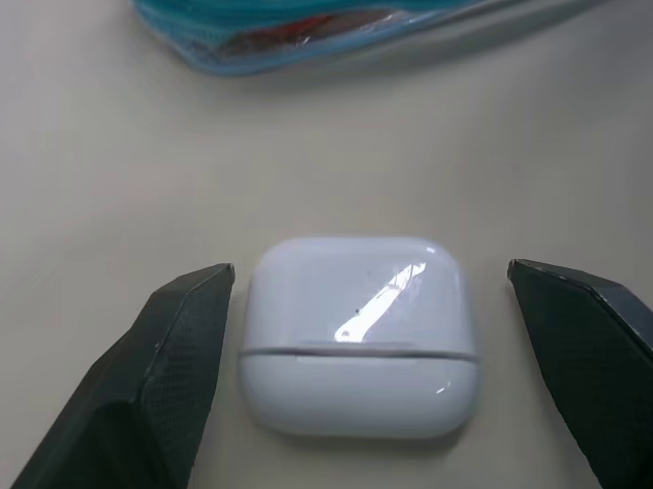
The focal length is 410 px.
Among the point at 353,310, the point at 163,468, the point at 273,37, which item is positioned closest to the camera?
the point at 163,468

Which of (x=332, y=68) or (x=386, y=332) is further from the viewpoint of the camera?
(x=332, y=68)

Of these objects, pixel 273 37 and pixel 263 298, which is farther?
pixel 273 37

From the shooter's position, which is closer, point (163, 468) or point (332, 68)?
point (163, 468)

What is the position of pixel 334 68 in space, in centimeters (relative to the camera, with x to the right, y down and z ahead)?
(0.3, -7.1, 16.2)

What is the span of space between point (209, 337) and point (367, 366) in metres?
0.030

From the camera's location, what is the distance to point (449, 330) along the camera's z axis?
0.272 feet

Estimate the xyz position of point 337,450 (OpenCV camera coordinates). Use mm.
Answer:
(2, 45, 88)

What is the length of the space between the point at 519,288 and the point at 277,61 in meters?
0.124

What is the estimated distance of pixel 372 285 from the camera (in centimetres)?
8.8

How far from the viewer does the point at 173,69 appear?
0.174m

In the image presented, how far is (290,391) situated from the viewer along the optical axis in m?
0.077

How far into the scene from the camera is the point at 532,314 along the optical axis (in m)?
0.084

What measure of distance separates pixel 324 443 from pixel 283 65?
13.8 cm

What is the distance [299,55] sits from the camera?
15.7 centimetres

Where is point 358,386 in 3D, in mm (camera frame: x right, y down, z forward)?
(6, 27, 77)

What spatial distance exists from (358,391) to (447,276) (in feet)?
0.106

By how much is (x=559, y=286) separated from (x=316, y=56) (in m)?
0.126

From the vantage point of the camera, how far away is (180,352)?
66 mm

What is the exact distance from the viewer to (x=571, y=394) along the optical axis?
0.073m

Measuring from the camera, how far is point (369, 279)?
89 mm

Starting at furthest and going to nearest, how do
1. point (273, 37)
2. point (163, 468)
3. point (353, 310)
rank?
1. point (273, 37)
2. point (353, 310)
3. point (163, 468)
